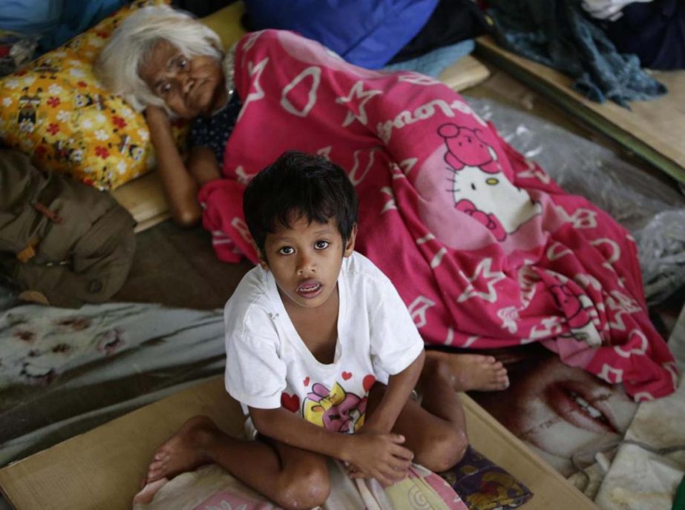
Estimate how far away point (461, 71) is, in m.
2.330
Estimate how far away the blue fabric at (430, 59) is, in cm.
227.7
